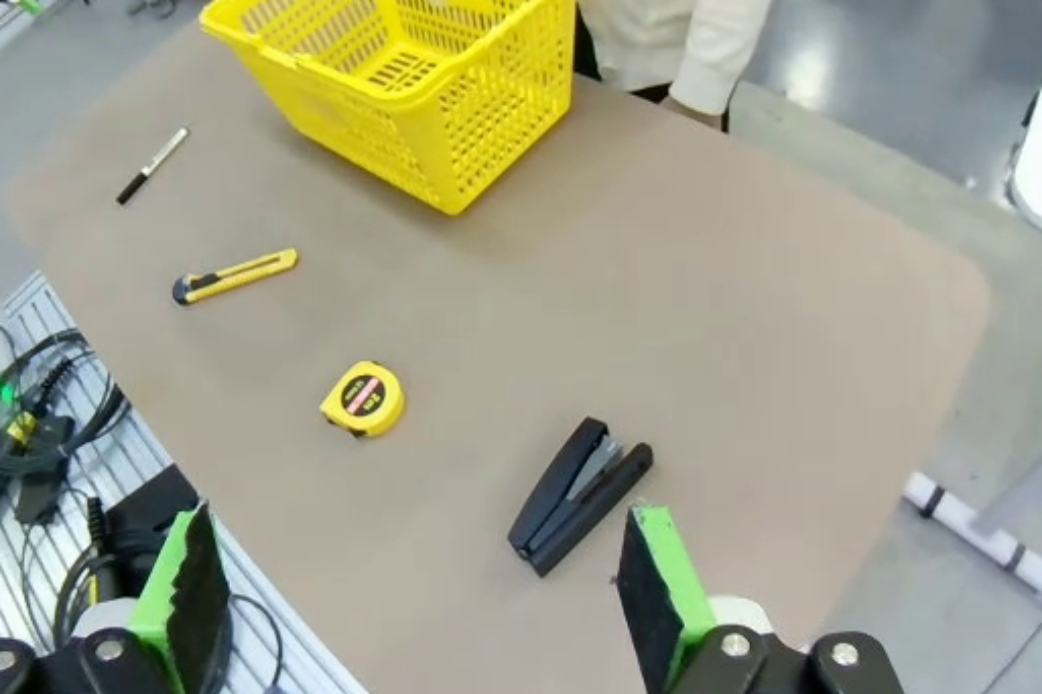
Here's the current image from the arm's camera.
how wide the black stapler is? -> 53 mm.
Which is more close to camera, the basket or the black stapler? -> The black stapler.
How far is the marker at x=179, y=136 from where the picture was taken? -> 948 mm.
